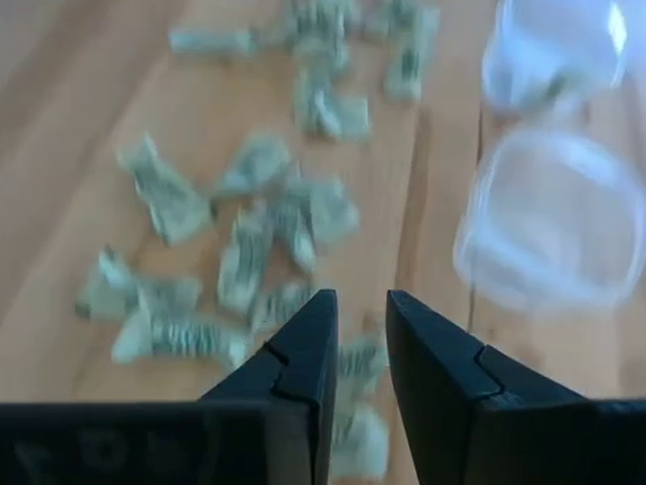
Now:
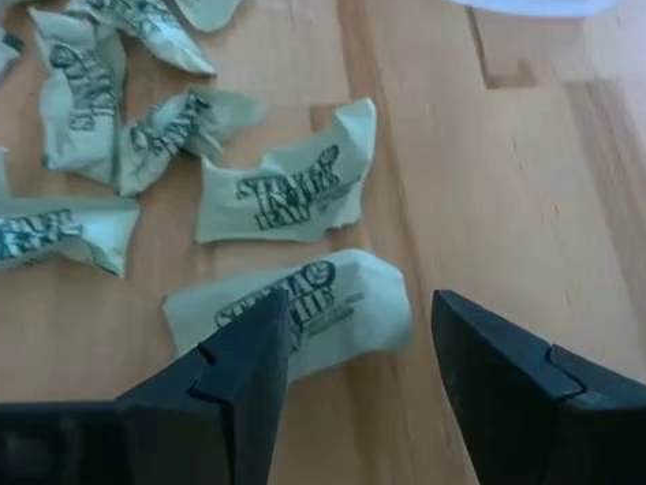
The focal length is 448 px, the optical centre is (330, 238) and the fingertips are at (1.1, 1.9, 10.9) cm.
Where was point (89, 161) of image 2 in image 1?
[239, 305]
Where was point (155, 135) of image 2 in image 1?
[280, 305]
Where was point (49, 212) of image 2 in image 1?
[213, 328]
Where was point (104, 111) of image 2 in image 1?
[254, 274]
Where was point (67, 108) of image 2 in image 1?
[236, 268]
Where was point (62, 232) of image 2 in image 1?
[218, 346]
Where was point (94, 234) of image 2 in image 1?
[233, 353]
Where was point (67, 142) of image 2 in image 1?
[231, 289]
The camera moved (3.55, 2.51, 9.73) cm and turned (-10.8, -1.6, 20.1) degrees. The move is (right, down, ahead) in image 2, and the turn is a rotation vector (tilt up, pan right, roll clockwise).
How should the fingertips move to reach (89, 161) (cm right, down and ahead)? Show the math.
In image 1: (239, 305)
Lens distortion: small
Without the rotation = (239, 305) rotated by (10.8, 1.6, -20.1) degrees = (267, 246)
Disparity in x = 267 - 89 = 178 px
Pixels from centre = 267 - 330 = -63 px
Depth = (focal length · move right - pixels from centre · move ahead) / disparity = (448 · 3.55 - (-63) · 9.73) / 178 = (1590.4 - (-612.99)) / 178 = 2203.39 / 178 = 12.4 cm
Right of the camera = (x - centre x) · depth / focal length = (89 - 330) · 12.4 / 448 = -6.7 cm
Down from the camera = (y - centre y) · depth / focal length = (161 - 238) · 12.4 / 448 = -2.1 cm
From the fingertips = (right, down, depth) - fingertips = (-6.7, -2.1, 12.4) - (1.1, 1.9, 10.9) = (-7.8, -4.0, 1.5) cm
Would the fingertips close on that exact spot? no
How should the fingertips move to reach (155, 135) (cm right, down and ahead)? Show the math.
In image 1: (280, 305)
Lens distortion: small
Without the rotation = (280, 305) rotated by (10.8, 1.6, -20.1) degrees = (304, 232)
Disparity in x = 304 - 155 = 149 px
Pixels from centre = 304 - 330 = -26 px
Depth = (focal length · move right - pixels from centre · move ahead) / disparity = (448 · 3.55 - (-26) · 9.73) / 149 = (1590.4 - (-252.98)) / 149 = 1843.38 / 149 = 12.4 cm
Right of the camera = (x - centre x) · depth / focal length = (155 - 330) · 12.4 / 448 = -4.8 cm
Down from the camera = (y - centre y) · depth / focal length = (135 - 238) · 12.4 / 448 = -2.9 cm
From the fingertips = (right, down, depth) - fingertips = (-4.8, -2.9, 12.4) - (1.1, 1.9, 10.9) = (-5.9, -4.8, 1.5) cm
Would the fingertips close on that exact spot? no
